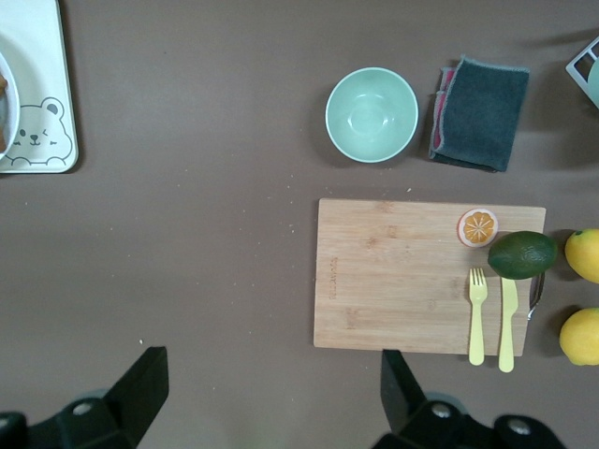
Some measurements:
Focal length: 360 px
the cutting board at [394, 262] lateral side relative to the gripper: right
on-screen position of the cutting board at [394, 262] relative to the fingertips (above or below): above
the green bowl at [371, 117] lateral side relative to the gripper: right
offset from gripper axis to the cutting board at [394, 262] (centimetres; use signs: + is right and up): (15, -4)
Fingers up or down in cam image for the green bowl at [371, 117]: up
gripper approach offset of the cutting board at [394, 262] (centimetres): 38
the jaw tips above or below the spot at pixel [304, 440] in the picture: above
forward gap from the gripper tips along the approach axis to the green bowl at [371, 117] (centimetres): 37
